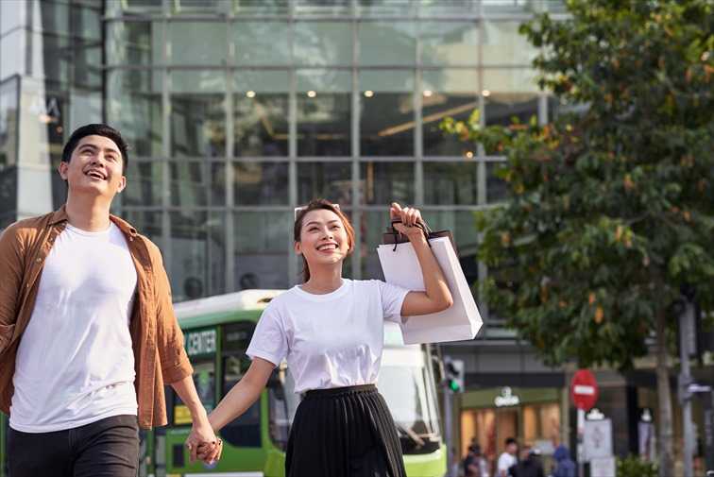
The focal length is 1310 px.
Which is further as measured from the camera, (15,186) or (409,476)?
(15,186)

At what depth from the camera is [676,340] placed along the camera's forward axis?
1755cm

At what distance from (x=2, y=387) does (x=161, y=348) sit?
60 centimetres

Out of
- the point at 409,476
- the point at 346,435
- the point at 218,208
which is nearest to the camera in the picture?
the point at 346,435

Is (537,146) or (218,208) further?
(218,208)

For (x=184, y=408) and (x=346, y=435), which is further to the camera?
(x=184, y=408)

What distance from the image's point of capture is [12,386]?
467cm

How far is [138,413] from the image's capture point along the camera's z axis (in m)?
4.75

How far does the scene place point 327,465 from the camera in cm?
470

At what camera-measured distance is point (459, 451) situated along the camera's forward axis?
3450 centimetres

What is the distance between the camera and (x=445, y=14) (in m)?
30.8

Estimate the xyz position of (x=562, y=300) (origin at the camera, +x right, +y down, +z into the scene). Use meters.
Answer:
(2.94, 0.89, 18.80)

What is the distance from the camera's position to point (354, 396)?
474 centimetres

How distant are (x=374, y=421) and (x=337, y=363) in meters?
0.25

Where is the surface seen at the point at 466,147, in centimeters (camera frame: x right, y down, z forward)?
(258, -214, 3100)

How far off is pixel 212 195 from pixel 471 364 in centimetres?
765

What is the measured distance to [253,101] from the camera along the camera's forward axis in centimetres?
3042

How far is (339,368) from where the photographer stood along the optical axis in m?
4.75

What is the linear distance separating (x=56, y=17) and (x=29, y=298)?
28.0 meters

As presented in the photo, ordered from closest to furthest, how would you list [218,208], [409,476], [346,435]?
[346,435], [409,476], [218,208]

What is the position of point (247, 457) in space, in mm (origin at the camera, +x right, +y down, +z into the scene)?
(-1331, 2674, 16016)

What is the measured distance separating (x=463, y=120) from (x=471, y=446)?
760 cm

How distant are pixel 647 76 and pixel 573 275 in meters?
3.08
